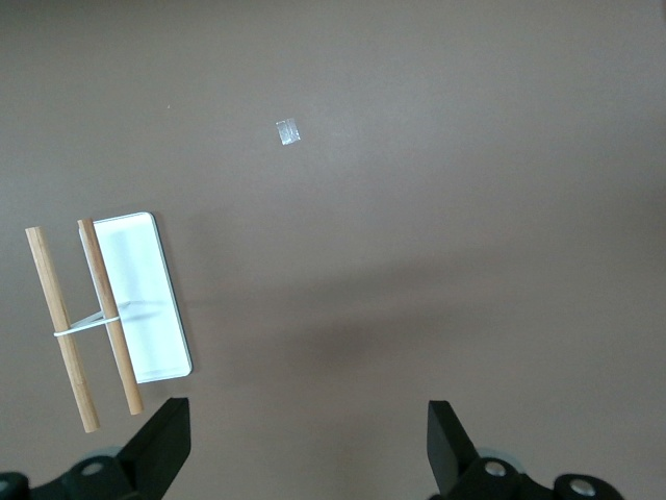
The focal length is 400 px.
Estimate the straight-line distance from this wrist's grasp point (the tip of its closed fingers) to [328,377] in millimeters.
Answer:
427

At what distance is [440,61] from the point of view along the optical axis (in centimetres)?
50.6

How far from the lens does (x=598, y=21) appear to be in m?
0.490

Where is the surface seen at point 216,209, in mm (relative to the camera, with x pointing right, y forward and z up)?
(-162, 548, 61)

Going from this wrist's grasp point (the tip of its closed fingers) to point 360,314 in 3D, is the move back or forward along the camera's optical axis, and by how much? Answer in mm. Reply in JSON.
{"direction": "forward", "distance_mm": 395}

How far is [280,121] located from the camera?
20.71 inches

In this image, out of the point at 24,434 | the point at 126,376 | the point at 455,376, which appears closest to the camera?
the point at 126,376

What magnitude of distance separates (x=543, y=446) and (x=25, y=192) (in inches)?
32.17

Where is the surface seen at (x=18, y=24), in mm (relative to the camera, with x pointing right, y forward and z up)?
(-414, 523, 299)

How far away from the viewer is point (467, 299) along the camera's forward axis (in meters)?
0.549

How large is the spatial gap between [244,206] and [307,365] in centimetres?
23.9

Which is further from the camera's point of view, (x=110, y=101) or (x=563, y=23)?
(x=110, y=101)

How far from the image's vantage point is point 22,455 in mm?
619

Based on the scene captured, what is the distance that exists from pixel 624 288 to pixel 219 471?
2.088 ft

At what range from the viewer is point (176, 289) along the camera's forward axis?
1.861ft

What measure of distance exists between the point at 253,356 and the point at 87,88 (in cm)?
42.6

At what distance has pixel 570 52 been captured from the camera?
1.630ft

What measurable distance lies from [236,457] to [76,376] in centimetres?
26.7

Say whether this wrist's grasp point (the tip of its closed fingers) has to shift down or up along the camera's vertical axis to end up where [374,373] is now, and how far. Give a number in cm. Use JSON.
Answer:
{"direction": "down", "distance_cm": 10.6}

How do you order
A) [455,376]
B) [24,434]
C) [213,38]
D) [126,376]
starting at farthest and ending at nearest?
[24,434]
[455,376]
[213,38]
[126,376]

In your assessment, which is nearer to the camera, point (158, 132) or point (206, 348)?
point (158, 132)

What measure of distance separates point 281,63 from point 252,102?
6.2 cm

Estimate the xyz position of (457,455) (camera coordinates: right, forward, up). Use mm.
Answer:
(34, 114, -57)

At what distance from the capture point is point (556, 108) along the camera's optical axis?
19.98 inches

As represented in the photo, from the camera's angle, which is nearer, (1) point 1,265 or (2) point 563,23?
(2) point 563,23

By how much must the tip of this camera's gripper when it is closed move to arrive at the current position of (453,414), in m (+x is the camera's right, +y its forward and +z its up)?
(0.050, -0.028, 0.008)

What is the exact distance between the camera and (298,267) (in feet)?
1.817
